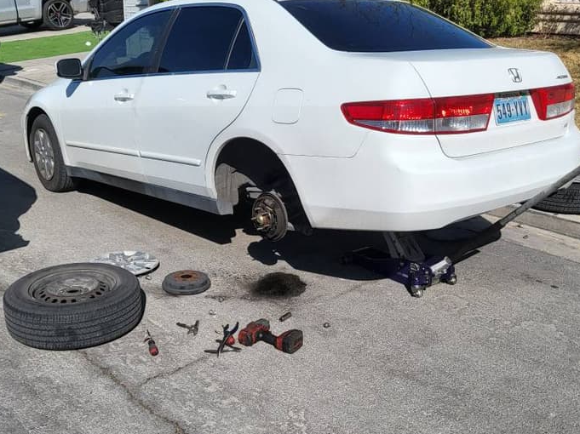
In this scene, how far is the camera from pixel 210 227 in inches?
240

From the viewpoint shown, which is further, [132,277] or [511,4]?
[511,4]

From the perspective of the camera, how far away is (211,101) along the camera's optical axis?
4.81 metres

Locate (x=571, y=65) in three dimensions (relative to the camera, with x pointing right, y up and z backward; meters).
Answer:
(4.44, 2.38, -11.67)

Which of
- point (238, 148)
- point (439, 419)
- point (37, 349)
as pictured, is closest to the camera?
point (439, 419)

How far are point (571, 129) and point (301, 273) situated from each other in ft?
6.57

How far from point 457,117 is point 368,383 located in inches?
58.3

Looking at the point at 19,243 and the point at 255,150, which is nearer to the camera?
the point at 255,150

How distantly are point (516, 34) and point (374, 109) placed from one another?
12581mm

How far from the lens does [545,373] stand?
12.3 feet

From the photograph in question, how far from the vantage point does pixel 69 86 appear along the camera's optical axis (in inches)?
251

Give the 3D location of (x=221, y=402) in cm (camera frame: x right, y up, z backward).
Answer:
(-33, -89, -353)

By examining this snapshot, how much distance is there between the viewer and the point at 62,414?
3429mm

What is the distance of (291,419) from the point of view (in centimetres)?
337

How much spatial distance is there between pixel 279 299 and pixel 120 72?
93.4 inches

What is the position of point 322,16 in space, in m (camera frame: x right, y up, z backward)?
(0.20, 1.25, -4.68)

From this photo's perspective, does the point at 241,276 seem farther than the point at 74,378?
Yes

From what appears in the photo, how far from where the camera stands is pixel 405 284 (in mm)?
4826

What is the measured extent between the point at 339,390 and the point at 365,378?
0.18m

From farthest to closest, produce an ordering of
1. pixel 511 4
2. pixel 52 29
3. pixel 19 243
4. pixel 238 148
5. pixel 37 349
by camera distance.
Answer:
pixel 52 29 → pixel 511 4 → pixel 19 243 → pixel 238 148 → pixel 37 349

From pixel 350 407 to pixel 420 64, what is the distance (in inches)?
70.9

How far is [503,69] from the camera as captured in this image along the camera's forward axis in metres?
4.19

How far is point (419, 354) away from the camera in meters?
3.97
